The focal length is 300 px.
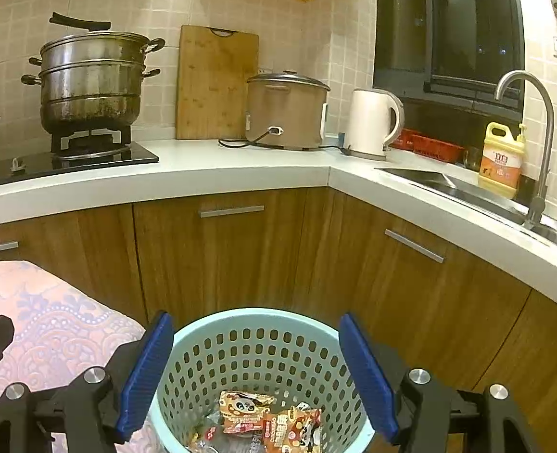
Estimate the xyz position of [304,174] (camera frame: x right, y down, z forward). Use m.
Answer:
(0.059, -0.117, 0.655)

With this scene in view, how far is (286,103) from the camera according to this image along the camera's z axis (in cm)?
82.4

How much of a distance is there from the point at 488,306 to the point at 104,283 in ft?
2.287

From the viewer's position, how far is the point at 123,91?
22.49 inches

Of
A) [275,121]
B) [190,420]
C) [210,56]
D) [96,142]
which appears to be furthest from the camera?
[210,56]

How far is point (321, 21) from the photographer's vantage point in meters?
1.010

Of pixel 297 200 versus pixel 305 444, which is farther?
pixel 297 200

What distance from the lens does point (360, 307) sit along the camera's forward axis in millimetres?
666

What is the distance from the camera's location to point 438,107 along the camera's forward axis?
3.209 ft

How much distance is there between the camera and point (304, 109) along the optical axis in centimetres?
83.9

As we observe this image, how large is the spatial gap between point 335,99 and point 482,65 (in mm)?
630

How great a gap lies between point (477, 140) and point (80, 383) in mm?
1180

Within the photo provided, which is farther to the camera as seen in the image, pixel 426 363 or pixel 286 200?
pixel 286 200

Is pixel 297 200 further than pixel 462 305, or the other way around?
pixel 297 200

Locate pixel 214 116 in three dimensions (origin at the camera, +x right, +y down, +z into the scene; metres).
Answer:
(-0.228, -0.406, 1.021)

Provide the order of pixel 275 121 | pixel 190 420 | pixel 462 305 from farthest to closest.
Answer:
1. pixel 275 121
2. pixel 462 305
3. pixel 190 420

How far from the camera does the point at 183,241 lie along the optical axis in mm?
562

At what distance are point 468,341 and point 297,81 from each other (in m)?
0.781

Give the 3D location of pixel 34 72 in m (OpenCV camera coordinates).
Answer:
(-0.779, -0.528, 0.619)

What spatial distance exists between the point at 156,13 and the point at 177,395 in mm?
1126

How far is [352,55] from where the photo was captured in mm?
1071

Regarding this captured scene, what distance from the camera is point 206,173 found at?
1.732 ft

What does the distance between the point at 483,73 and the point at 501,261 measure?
33.98 inches
